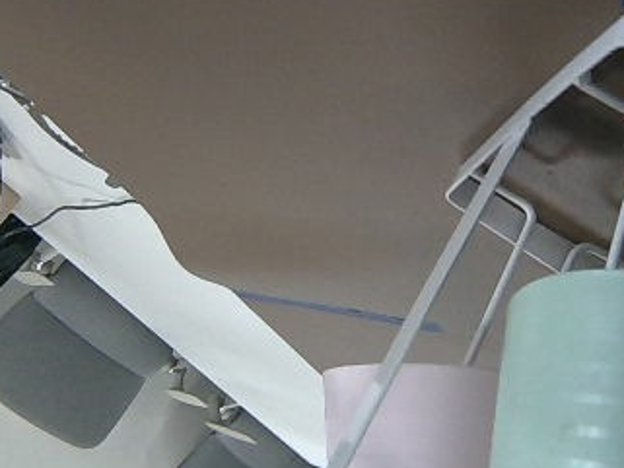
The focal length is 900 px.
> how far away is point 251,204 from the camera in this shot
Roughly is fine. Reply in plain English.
The picture puts point 251,204 at a depth of 50 cm.
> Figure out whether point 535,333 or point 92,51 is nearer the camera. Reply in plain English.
Between point 92,51 and point 535,333, the one closer to the camera is point 535,333.
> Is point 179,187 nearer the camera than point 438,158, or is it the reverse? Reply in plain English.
Of point 179,187 and point 438,158, the shallower in depth is point 438,158.
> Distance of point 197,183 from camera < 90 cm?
yes
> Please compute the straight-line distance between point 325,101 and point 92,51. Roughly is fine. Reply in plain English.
Going straight from point 325,101 to point 92,51 covers 14 cm.
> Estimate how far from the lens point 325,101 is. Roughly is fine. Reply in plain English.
The depth of point 325,101 is 37 cm.
